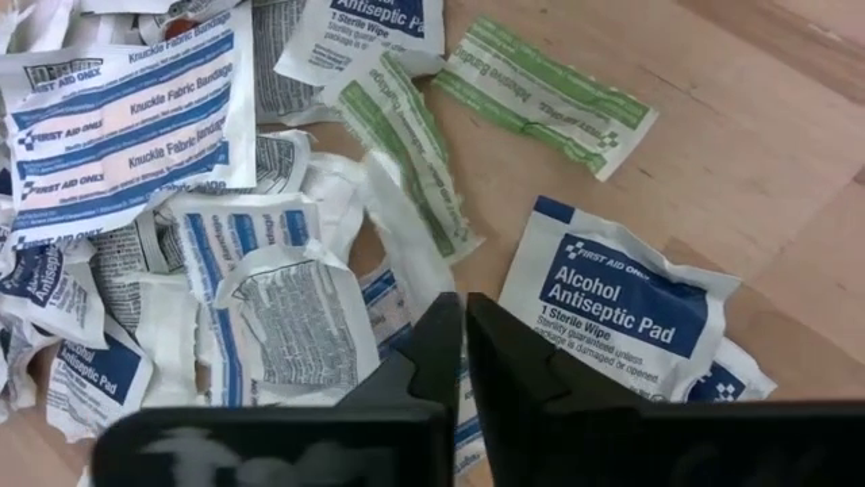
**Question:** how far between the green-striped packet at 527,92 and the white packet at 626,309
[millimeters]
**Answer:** approx. 59 mm

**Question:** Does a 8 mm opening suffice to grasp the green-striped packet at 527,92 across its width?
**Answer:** no

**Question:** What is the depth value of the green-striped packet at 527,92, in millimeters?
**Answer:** approx. 113 mm

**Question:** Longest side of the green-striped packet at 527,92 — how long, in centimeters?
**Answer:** approx. 5.2 cm

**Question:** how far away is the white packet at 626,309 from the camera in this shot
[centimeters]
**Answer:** approx. 10.7 cm

